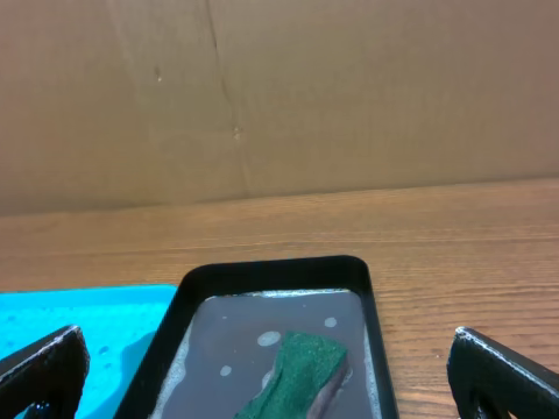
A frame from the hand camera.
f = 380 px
Which would the camera see as farther away: the spot at (274,286) or the spot at (507,383)? Format: JSON
Answer:
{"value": "spot at (274,286)"}
Identify whichever of the spot at (1,125) and the spot at (62,360) lies farther from the camera. Format: JSON
Answer:
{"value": "spot at (1,125)"}
Which is the closer of the two, the spot at (175,311) or the spot at (475,180)? Format: JSON
Answer:
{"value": "spot at (175,311)"}
How far is the spot at (507,383) to the spot at (44,111) (inches)? Round it. Format: JSON
Answer:
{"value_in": 30}
What distance is there between the spot at (475,180) and the spot at (274,286) (inches)? Round it. Format: JSON
Answer:
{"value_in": 16}
At what distance from the camera does the spot at (44,111) appear (inches)? Round it. Format: JSON
Answer:
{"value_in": 25}
Determine the distance from the spot at (1,125) to the spot at (62,360). Answer in inches. Round it. Format: JSON
Answer:
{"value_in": 30}
